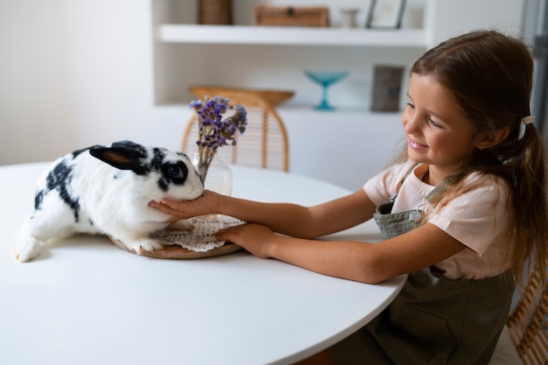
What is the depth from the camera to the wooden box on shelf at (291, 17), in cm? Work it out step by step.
Edges: (254, 14), (329, 16)
Actual span parallel to the image plane ≈ 37.5 cm
Span in pixels = √((329 - 254)² + (16 - 14)²) = 75 px
Focal length ≈ 540 px
Distance = focal length · actual span / span in pixels = 540 · 37.5 / 75 = 270.0 cm
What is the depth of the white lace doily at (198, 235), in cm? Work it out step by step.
Edges: (163, 244), (241, 220)
Actual span parallel to the image plane ≈ 16.2 cm
Span in pixels = √((241 - 163)² + (244 - 220)²) = 82 px
Distance = focal length · actual span / span in pixels = 540 · 16.2 / 82 = 106.7 cm
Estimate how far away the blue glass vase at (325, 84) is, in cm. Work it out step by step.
Edges: (304, 72), (348, 72)
Actual span parallel to the image plane ≈ 22.3 cm
Span in pixels = 348 - 304 = 44 px
Distance = focal length · actual span / span in pixels = 540 · 22.3 / 44 = 273.7 cm
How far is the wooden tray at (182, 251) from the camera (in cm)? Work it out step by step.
Edges: (110, 241), (241, 248)
Actual span parallel to the image plane ≈ 24.2 cm
Span in pixels = √((241 - 110)² + (248 - 241)²) = 131 px
Distance = focal length · actual span / span in pixels = 540 · 24.2 / 131 = 99.8 cm
